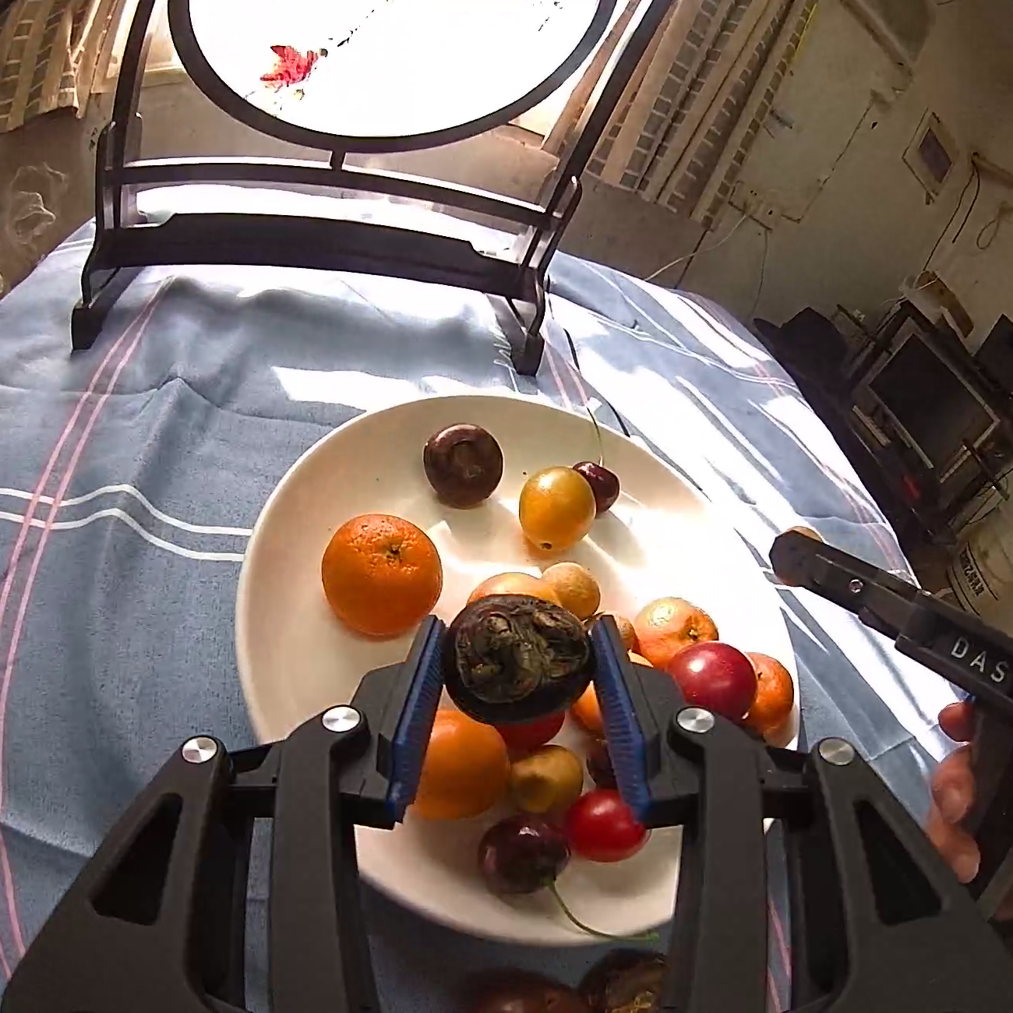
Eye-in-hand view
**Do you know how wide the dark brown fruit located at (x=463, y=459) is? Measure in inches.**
1.5 inches

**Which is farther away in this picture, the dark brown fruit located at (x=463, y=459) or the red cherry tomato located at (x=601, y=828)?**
The dark brown fruit

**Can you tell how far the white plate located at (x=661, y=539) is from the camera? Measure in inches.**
10.4 inches

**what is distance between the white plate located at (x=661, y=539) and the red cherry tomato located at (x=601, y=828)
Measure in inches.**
6.6 inches

